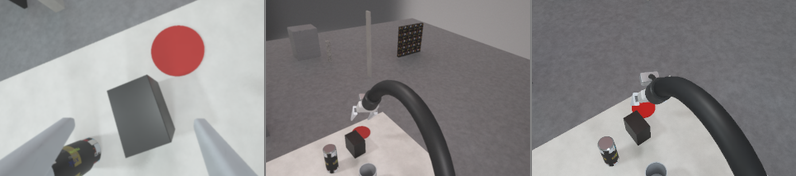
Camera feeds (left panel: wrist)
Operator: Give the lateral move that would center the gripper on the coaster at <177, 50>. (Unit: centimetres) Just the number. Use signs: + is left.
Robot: -6
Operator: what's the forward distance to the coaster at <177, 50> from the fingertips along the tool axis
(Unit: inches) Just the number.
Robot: 8
